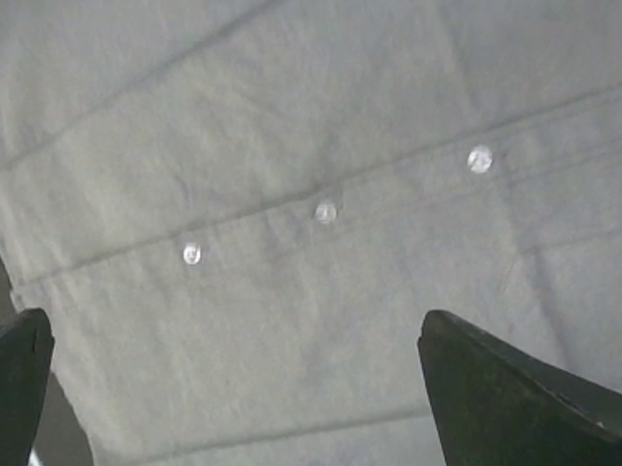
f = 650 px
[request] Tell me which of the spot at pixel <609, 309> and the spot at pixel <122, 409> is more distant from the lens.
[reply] The spot at pixel <122, 409>.
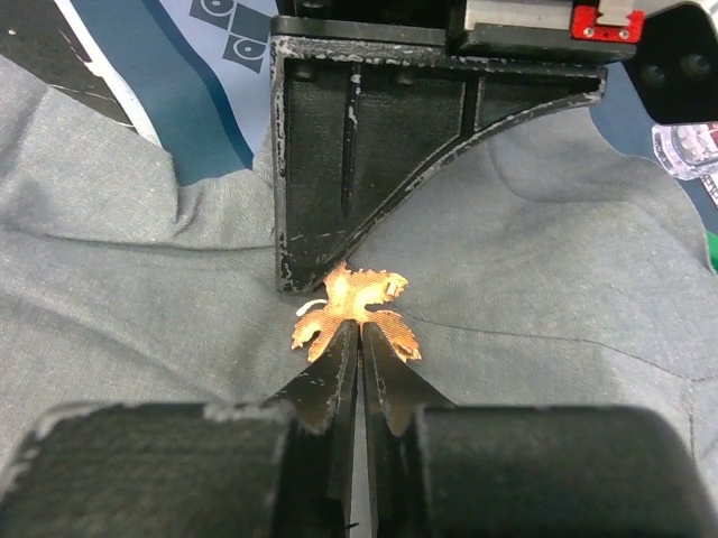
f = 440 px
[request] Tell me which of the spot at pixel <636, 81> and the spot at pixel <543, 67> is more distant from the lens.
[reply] The spot at pixel <636, 81>.
